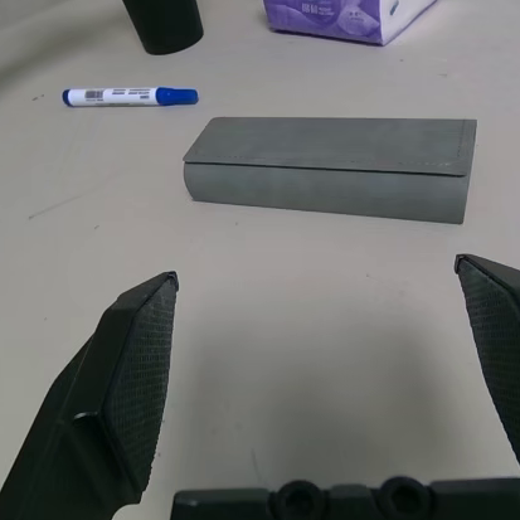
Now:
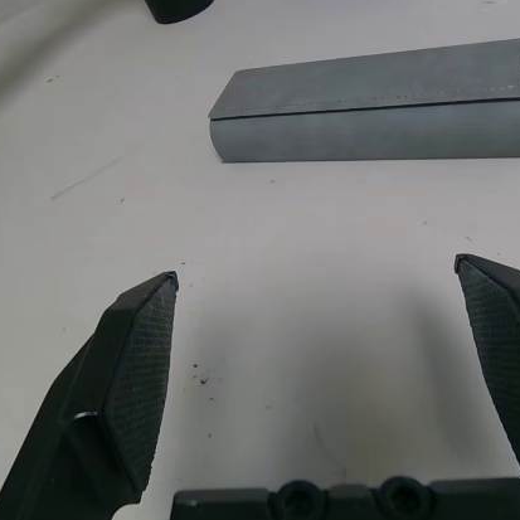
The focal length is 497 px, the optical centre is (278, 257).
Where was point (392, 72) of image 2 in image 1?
[350, 137]
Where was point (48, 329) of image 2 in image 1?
[16, 346]
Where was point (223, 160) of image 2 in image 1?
[193, 198]
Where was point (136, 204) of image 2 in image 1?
[109, 233]
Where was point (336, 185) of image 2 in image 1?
[293, 233]
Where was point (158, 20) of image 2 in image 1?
[147, 50]
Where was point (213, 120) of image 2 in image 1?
[187, 163]
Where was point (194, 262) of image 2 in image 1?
hidden
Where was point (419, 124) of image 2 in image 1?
[369, 186]
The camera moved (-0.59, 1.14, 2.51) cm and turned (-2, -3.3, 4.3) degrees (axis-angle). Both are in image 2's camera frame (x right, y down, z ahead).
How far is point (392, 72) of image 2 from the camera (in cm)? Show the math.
Match in image 1: (350, 137)
Lens distortion: small
Corrected for the turn = (350, 137) rotated by (2, 3.3, -4.3) degrees = (370, 111)
Disparity in y = 111 - 72 = 39 px
Pixels from centre = 111 - 257 = -146 px
Depth = (focal length · move down - pixels from centre · move ahead) / disparity = (497 · 1.14 - (-146) · 2.51) / 39 = (566.58 - (-366.46)) / 39 = 933.04 / 39 = 23.9 cm
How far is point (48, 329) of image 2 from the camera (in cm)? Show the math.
Match in image 1: (16, 346)
Lens distortion: small
Corrected for the turn = (16, 346) rotated by (2, 3.3, -4.3) degrees = (59, 344)
Disparity in y = 344 - 329 = 15 px
Pixels from centre = 344 - 257 = 87 px
Depth = (focal length · move down - pixels from centre · move ahead) / disparity = (497 · 1.14 - 87 · 2.51) / 15 = (566.58 - 218.37) / 15 = 348.21 / 15 = 23.2 cm
